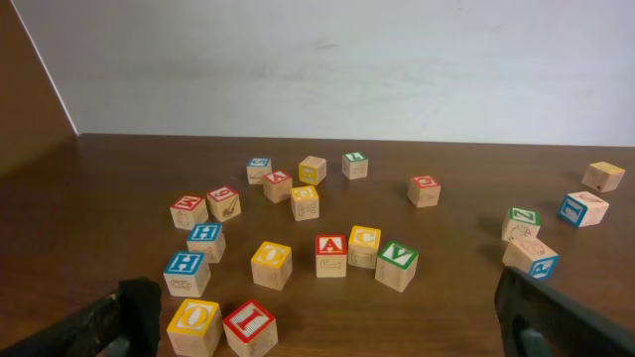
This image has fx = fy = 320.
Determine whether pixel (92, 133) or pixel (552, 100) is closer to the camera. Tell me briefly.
Pixel (552, 100) is nearer the lens.
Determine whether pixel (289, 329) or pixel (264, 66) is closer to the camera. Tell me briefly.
Pixel (289, 329) is nearer the lens.
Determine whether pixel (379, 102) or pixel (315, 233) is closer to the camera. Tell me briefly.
Pixel (315, 233) is nearer the lens.
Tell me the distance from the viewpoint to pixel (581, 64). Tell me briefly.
Somewhere near 0.523 metres.
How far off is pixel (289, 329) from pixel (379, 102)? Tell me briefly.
Best guess: 0.430 metres.
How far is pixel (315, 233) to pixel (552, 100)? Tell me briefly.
Looks like 0.488 metres.
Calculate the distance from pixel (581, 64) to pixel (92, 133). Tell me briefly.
Around 0.923 metres, point to point.
